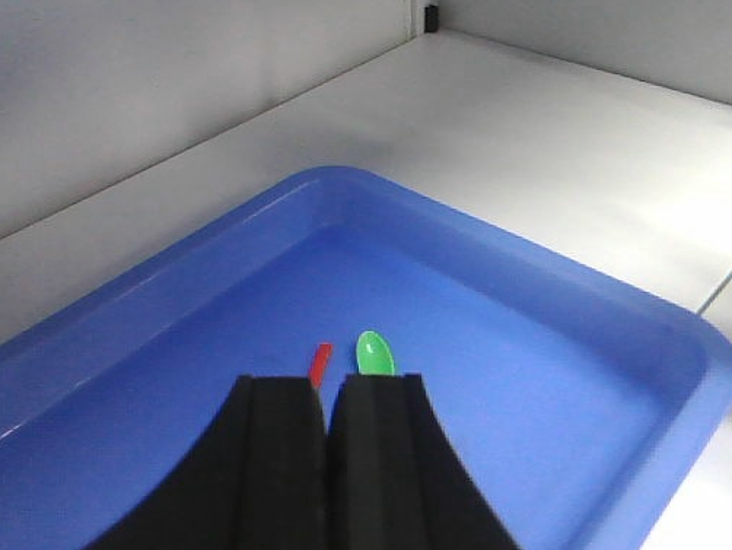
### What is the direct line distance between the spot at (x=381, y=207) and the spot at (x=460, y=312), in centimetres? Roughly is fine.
8

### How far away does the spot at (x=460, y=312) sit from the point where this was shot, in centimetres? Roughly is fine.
38

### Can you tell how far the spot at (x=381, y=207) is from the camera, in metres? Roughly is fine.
0.42

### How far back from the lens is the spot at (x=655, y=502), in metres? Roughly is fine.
0.26

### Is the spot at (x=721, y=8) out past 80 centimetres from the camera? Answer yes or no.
No

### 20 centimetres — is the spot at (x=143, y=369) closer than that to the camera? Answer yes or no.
No

